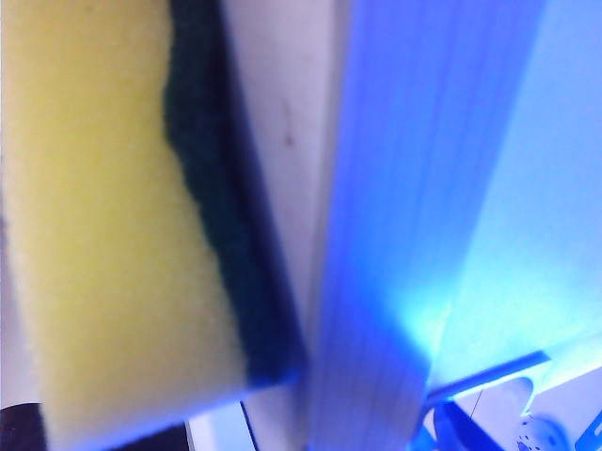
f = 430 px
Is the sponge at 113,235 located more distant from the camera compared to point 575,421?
No.
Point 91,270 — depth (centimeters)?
Roughly 6.5 cm.
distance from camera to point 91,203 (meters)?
Roughly 0.065 m.
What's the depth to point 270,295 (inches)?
Roughly 3.0 in.
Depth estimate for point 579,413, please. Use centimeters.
Roughly 85.8 cm.
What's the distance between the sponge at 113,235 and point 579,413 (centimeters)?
Roughly 105.2 cm.
